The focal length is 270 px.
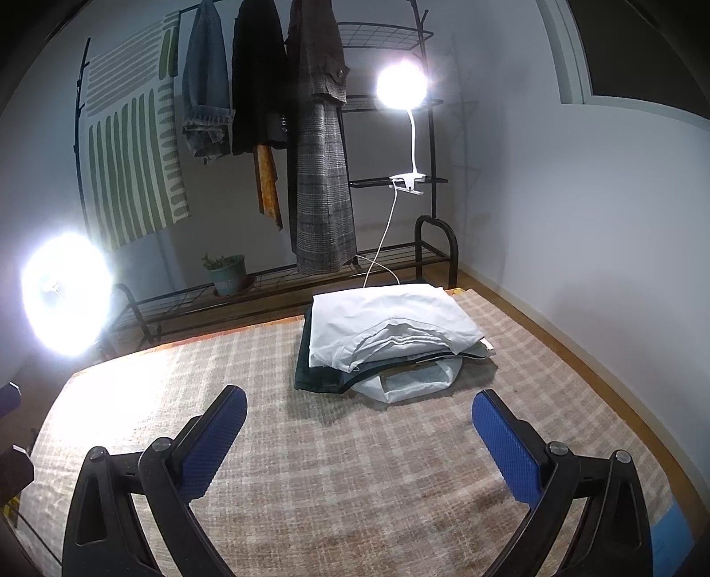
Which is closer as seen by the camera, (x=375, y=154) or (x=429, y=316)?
(x=429, y=316)

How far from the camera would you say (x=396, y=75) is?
49.6 centimetres

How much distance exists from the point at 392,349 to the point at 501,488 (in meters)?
0.240

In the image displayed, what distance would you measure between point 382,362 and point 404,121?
56.02 inches

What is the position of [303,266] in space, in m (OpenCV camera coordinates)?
(-0.152, -0.115, 0.766)

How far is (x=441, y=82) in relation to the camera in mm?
1112

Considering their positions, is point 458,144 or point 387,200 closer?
point 458,144

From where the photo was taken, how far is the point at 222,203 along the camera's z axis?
1247 millimetres

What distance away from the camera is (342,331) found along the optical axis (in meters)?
0.405

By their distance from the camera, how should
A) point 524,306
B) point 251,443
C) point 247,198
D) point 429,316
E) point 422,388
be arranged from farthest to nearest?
1. point 247,198
2. point 524,306
3. point 429,316
4. point 422,388
5. point 251,443

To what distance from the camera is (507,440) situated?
7.5 cm

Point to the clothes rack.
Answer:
(430, 148)

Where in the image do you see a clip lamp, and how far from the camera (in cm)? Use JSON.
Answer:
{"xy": [402, 86], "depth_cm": 53.0}

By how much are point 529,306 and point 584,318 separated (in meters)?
0.302

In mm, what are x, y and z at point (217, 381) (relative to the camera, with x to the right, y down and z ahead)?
(-239, 128, 413)

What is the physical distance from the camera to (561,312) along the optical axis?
838mm

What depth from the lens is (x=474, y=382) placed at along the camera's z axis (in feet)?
1.215

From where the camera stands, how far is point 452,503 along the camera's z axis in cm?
22.0

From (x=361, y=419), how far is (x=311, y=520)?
150 mm
